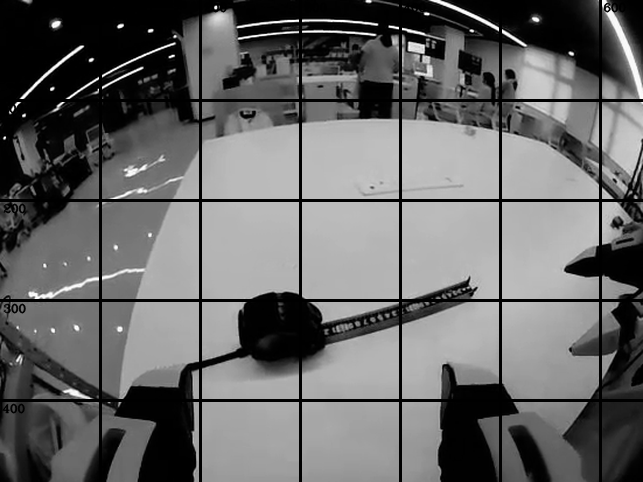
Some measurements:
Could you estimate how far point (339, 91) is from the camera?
2958 mm

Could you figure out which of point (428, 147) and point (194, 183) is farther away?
point (428, 147)

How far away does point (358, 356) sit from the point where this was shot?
265 mm

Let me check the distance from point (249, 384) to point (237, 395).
20 mm

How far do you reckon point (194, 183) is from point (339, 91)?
3087 mm

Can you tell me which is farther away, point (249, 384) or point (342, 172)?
point (342, 172)

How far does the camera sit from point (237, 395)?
230 mm

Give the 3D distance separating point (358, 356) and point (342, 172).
447 mm

